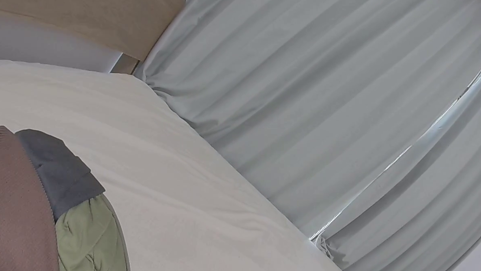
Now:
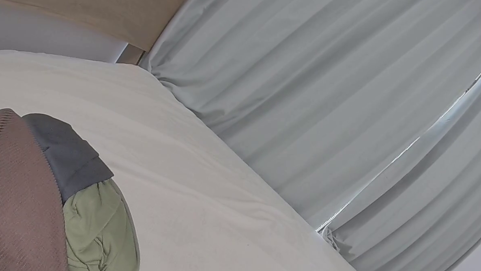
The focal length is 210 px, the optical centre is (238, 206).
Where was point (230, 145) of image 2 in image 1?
[224, 154]
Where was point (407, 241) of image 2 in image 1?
[401, 248]
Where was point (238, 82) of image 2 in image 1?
[232, 92]
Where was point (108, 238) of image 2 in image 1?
[99, 254]
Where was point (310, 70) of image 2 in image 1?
[303, 80]
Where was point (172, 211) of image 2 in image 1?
[163, 224]
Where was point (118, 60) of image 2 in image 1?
[113, 69]
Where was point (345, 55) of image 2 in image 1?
[337, 65]
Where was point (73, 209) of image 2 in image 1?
[65, 227]
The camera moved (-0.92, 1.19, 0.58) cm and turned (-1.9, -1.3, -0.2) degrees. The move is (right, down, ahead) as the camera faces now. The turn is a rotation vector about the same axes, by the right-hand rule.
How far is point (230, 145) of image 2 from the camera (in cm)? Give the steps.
In image 1: (224, 154)
Lens distortion: small
Without the rotation = (224, 154) rotated by (1.9, 1.3, 0.2) degrees = (229, 147)
Shift in y = 147 - 145 = 2 px, too small to triangulate
Depth by eye: about 110.8 cm
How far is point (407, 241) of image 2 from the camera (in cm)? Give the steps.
In image 1: (401, 248)
Lens distortion: too large to triangulate
Depth by eye: about 131.4 cm
